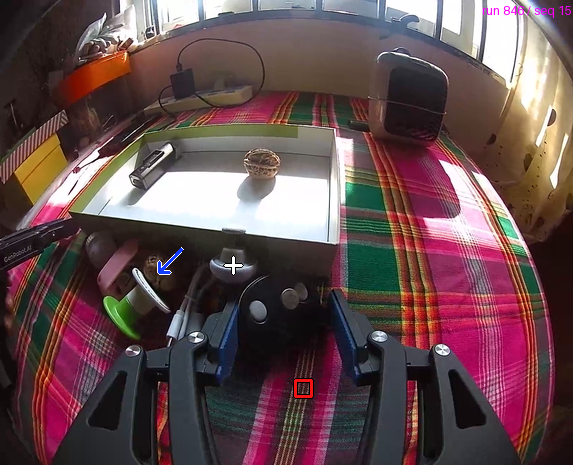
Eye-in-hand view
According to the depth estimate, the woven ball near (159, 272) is 11.2 centimeters from the camera.
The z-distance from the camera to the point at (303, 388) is 9.6 centimeters.
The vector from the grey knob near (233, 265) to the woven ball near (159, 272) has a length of 4.7 centimeters.
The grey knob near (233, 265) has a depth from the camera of 10.9 centimeters.
